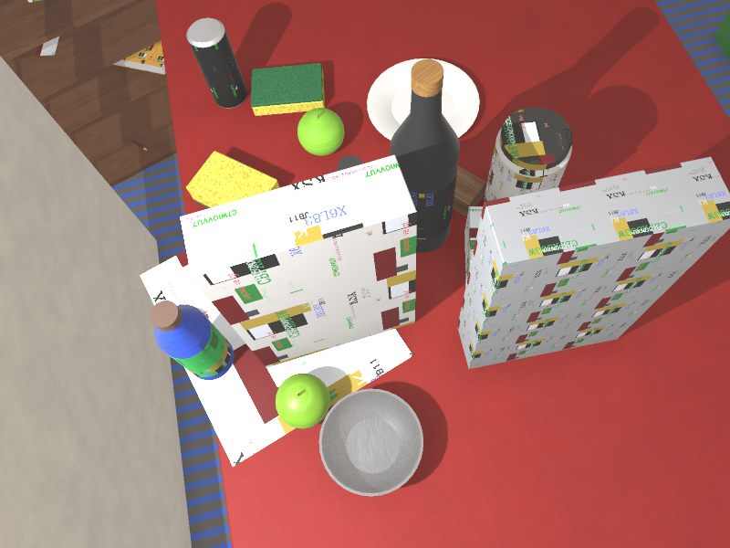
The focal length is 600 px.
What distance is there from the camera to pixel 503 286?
50.4 cm

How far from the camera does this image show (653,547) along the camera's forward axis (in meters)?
0.650

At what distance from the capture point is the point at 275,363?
753mm

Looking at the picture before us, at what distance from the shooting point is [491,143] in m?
0.874

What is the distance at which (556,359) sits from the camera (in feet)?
2.427

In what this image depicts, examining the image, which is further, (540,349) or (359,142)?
(359,142)

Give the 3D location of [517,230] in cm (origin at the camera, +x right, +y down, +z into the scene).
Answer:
(12.0, -3.4, 47.1)

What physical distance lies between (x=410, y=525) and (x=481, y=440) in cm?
12.6

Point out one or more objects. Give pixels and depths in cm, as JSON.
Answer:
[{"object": "box", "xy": [585, 258], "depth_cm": 48.3}, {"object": "sponge", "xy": [287, 89], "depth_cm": 90.8}, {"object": "jar", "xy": [529, 153], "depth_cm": 68.5}, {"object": "can", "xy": [217, 62], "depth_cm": 84.4}]

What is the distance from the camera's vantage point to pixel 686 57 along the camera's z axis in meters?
0.913

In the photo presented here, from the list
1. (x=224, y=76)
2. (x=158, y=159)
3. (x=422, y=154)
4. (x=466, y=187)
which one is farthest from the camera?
(x=158, y=159)

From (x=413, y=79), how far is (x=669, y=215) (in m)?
0.247

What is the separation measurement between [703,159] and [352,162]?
0.370 meters

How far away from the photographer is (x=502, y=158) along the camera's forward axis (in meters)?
0.707

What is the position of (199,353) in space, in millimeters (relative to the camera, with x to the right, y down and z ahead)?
(-185, 89, 674)

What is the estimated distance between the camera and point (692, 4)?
2.123 m

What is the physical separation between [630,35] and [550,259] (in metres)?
0.648

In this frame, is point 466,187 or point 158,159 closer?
point 466,187
